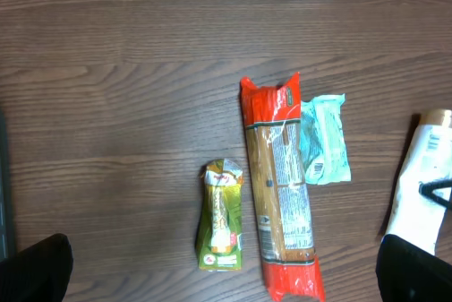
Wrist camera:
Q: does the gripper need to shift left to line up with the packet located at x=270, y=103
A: no
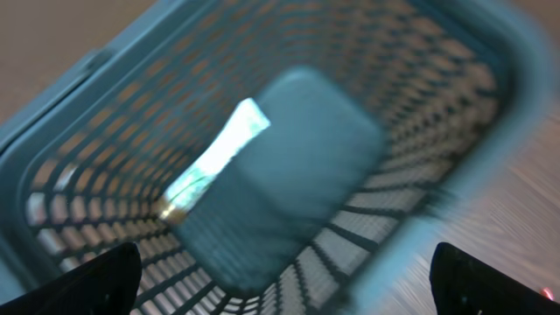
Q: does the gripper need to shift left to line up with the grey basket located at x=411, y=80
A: no
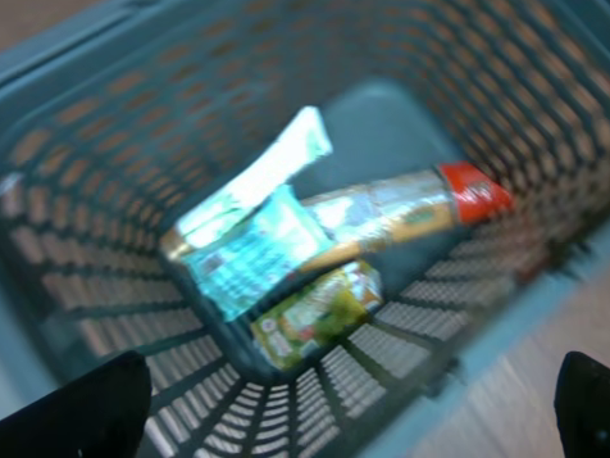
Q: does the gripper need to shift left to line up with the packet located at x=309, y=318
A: yes
